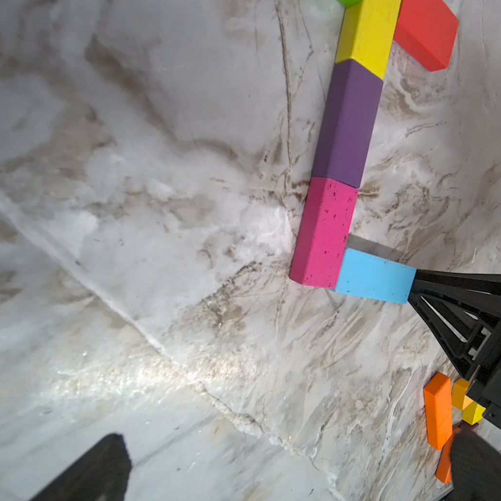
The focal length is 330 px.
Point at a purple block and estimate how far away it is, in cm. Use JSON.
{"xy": [354, 94], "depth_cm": 18.3}
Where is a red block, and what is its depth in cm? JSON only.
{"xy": [428, 24], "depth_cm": 20.6}
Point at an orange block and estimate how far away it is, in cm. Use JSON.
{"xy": [438, 392], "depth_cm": 33.5}
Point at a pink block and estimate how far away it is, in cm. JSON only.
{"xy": [325, 219], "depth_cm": 19.1}
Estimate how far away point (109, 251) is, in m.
0.14
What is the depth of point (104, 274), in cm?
14.1
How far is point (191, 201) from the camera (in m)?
0.16
